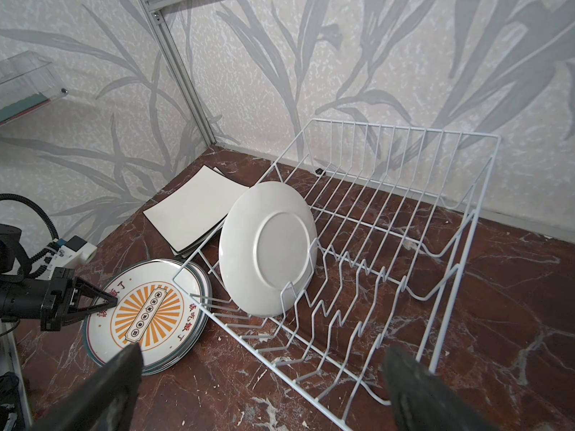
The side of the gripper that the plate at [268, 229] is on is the right.
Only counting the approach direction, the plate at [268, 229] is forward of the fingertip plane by 24.3 centimetres.
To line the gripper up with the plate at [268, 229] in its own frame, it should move 1.8 centimetres right and 8.5 centimetres down.
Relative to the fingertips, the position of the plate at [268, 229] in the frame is higher.
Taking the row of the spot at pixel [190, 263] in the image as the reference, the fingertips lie below it.
